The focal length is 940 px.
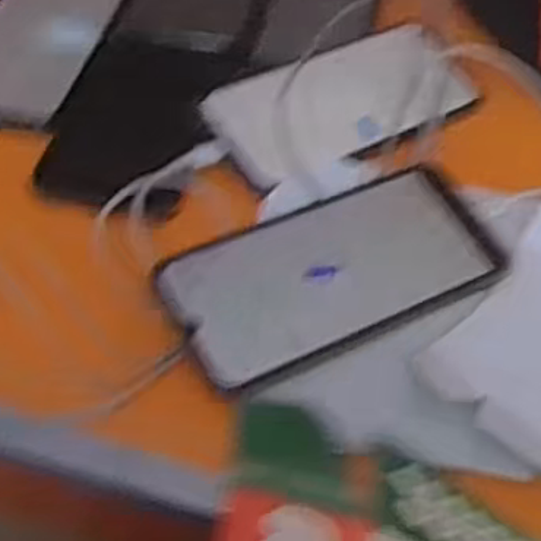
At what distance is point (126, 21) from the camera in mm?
572

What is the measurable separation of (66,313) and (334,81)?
197 millimetres

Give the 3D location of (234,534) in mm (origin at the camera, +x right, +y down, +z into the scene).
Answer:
(-7, 53, 187)

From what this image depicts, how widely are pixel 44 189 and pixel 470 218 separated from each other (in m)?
0.224

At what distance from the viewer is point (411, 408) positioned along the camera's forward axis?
0.403m

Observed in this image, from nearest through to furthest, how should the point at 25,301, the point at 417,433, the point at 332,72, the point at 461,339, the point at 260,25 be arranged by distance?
the point at 417,433
the point at 461,339
the point at 25,301
the point at 332,72
the point at 260,25

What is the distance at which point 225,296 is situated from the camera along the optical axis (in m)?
0.431

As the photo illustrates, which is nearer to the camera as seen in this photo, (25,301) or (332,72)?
(25,301)

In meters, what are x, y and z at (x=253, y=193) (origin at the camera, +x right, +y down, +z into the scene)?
(-0.009, -0.042, 0.509)

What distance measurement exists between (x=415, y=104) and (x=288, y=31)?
4.10 inches

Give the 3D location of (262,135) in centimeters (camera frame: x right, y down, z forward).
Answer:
(-0.4, -7.4, 51.7)

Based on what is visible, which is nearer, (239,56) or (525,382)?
(525,382)

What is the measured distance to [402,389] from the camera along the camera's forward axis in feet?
1.351

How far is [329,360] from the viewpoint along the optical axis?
42.4cm

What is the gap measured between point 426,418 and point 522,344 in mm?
68

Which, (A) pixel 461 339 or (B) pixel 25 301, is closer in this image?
(A) pixel 461 339

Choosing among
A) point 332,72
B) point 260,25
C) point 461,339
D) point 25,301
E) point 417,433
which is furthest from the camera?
point 260,25

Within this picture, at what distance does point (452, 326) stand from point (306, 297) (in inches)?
2.80

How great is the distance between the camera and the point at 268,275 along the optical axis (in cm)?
43.9

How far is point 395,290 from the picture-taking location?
1.464ft

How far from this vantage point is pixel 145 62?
1.823 ft

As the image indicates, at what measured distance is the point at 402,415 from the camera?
399mm

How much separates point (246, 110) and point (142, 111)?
65mm
